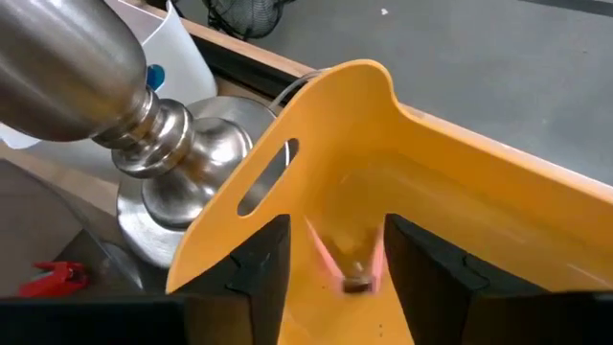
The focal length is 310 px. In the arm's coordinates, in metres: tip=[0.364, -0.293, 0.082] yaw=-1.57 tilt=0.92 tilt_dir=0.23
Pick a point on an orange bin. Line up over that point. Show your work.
Orange bin: at (460, 220)
Spot straight below the gripper: (372, 273)
Offset right in the image ≈ 0.051 m
Offset up in the image ≈ 0.025 m
Image right, in the arm's axes = (cos(yaw), sin(yaw)) = (cos(-1.57), sin(-1.57)) = (0.001, -1.000)
Image up, in the arm's axes = (-sin(yaw), cos(yaw)) = (1.000, 0.001)
Move = offset right × image right + offset up × image up = 0.051 × (0.001, -1.000) + 0.025 × (1.000, 0.001) = (0.025, -0.051) m
New position = tip + move = (0.364, -0.293) + (0.025, -0.051) = (0.389, -0.344) m
Distance to move = √(0.025² + (-0.051)²) = 0.057 m
Lined up before the move (within 0.02 m)? 0.057 ≥ 0.02, so no
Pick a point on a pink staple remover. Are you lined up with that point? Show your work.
Pink staple remover: at (357, 285)
Spot straight below the gripper: (372, 273)
Offset right in the image ≈ -0.009 m
Offset up in the image ≈ -0.006 m
Image right, in the arm's axes = (cos(yaw), sin(yaw)) = (cos(-1.57), sin(-1.57)) = (0.001, -1.000)
Image up, in the arm's axes = (-sin(yaw), cos(yaw)) = (1.000, 0.001)
Move = offset right × image right + offset up × image up = -0.009 × (0.001, -1.000) + (-0.006) × (1.000, 0.001) = (-0.006, 0.009) m
New position = tip + move = (0.364, -0.293) + (-0.006, 0.009) = (0.358, -0.284) m
Distance to move = √((-0.006)² + 0.009²) = 0.011 m
Lined up (within 0.02 m)? 0.011 < 0.02, so yes
